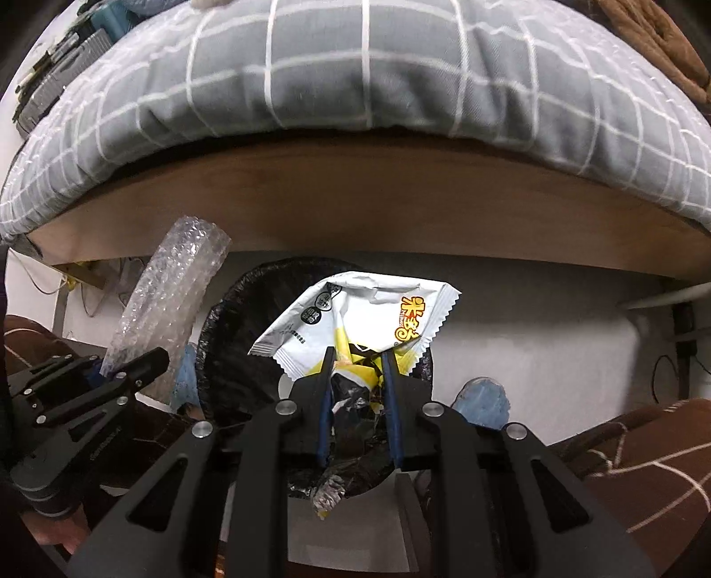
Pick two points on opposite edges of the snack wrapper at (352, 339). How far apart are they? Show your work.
Physical size ≈ 4.4 cm
Edge pixels: (348, 377), (360, 272)
Apparent size = √((360 − 348)² + (377 − 272)²) = 106 px
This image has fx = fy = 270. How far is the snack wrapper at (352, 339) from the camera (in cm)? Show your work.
Distance from the camera = focal length × physical size / apparent size = 270 × 4.4 / 106 = 11.2 cm
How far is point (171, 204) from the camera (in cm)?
21.8
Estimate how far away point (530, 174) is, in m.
0.165
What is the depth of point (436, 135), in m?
0.156
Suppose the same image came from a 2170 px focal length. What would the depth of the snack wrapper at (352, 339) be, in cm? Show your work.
Distance from the camera = focal length × physical size / apparent size = 2170 × 4.4 / 106 = 90.1 cm
